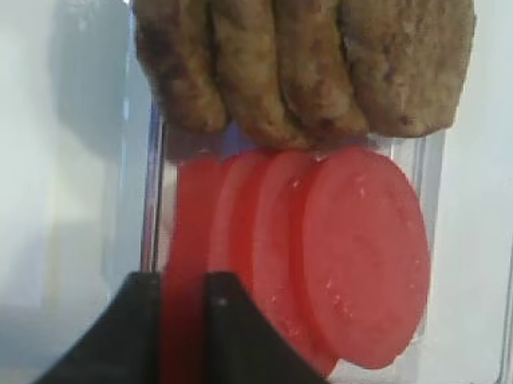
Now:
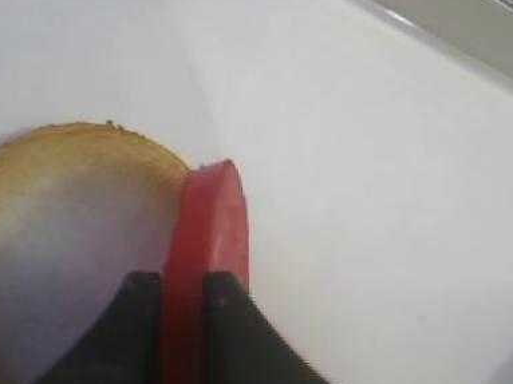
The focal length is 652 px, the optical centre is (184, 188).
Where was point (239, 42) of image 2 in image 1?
out of view
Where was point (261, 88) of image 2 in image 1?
out of view
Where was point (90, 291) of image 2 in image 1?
out of view
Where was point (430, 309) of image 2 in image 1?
out of view
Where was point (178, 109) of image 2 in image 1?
out of view
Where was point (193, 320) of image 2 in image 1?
on the gripper
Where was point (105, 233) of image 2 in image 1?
out of view
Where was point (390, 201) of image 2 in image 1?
out of view
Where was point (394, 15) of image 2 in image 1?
out of view
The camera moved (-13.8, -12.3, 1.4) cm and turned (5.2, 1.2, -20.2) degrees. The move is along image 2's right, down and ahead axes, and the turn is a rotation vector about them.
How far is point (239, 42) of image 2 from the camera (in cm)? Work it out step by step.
In image 1: out of view, so can't triangulate
Estimated depth ≈ 21.0 cm
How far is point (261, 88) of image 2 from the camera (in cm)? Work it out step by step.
In image 1: out of view, so can't triangulate
Estimated depth ≈ 21.2 cm
